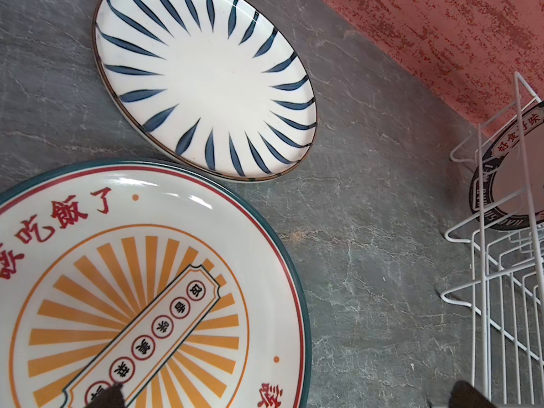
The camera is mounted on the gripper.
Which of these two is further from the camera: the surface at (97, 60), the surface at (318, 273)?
the surface at (318, 273)
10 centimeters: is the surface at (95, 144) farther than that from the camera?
yes
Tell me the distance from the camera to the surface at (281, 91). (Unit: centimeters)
34.1 centimeters
